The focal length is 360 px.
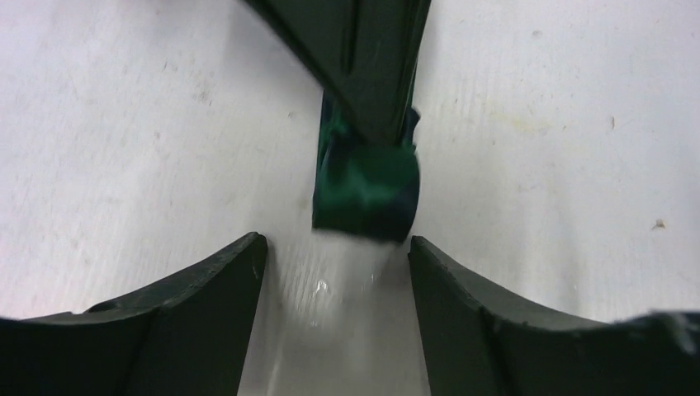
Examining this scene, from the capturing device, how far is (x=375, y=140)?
0.133m

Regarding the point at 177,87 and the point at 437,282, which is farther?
the point at 177,87

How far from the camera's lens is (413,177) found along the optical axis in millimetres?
135

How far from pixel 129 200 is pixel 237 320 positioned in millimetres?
87

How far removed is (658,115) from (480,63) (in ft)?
0.284

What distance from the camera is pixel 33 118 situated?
172 millimetres

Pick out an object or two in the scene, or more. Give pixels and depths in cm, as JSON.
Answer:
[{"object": "coil", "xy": [367, 194], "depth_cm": 12.9}]

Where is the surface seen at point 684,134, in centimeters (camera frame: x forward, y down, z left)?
(16.4, -3.2, -15.6)

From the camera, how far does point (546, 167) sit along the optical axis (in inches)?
6.35

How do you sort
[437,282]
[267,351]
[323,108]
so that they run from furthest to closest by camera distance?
[323,108], [267,351], [437,282]

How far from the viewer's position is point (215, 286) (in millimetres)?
95

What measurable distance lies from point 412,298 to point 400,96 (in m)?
0.081

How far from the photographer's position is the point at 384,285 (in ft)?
0.490

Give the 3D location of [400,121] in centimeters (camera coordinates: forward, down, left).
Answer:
(13.2, -3.0, -1.9)

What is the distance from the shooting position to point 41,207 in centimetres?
16.1

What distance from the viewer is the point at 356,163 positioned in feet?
0.432

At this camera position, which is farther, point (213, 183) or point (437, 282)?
point (213, 183)

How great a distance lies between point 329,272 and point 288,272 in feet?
0.057
